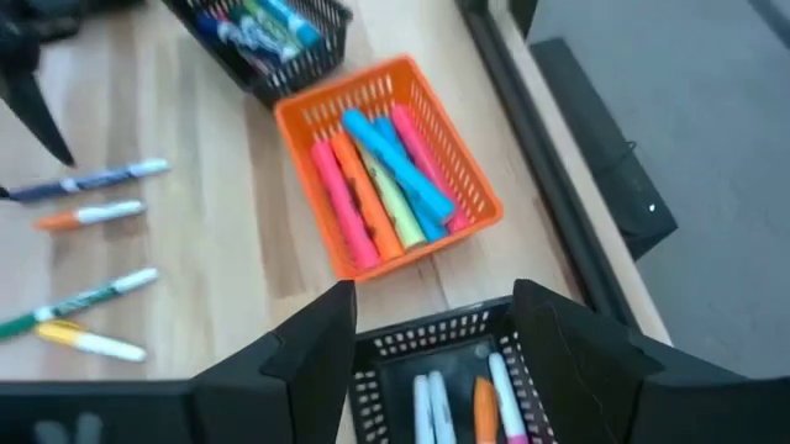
Which lateral direction decreases the gripper's distance from the black basket at (273, 85)?
Answer:
left
which way from the jaws is the orange basket at (390, 84) in the image, right or left?
Answer:
left
Must the orange-capped marker at (486, 411) travel right to line up horizontally with the gripper, which stays where it is? Reply YES or NO.
Answer:
NO
Direction check: does moving the orange basket at (390, 84) to the white-capped marker at (91, 215) mean going left or right in the image?
Answer:
left
So if the arm pushes the gripper 5 cm forward, do the fingertips end up past the orange-capped marker at (486, 411) or not? Reply YES or NO.
Answer:
NO
Starting from the orange-capped marker at (486, 411), which way in the image do you go to reach the orange basket at (390, 84): up or down?
Answer:
up
